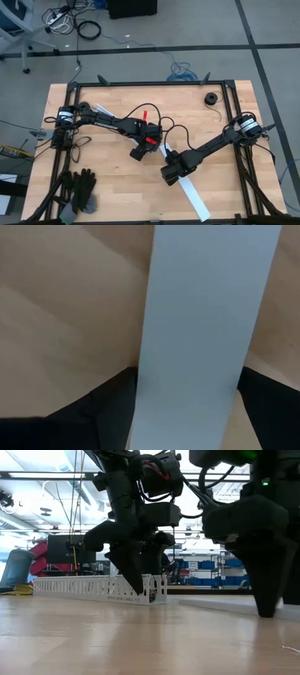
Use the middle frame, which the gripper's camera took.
[request] Compute the x-y correction (tool frame, no approach) needed to point the gripper at the flat white strip seen at (x=205, y=319).
[reply] Move 0.2 inches right and 1.3 inches up to align with the flat white strip seen at (x=205, y=319).
[request] How far into the scene is the flat white strip seen at (x=205, y=319), counting from the camera?
[reply] Approximately 3.5 inches.
